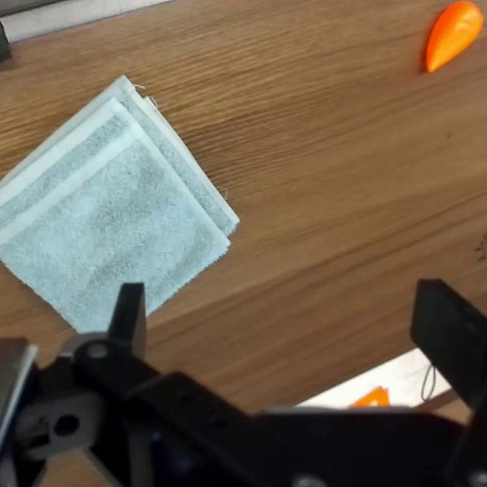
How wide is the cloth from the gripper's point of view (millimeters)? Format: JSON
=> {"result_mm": 184}
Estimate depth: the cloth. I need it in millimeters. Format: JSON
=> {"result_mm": 436}
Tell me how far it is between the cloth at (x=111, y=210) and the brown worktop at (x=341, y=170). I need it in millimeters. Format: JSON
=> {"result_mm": 232}
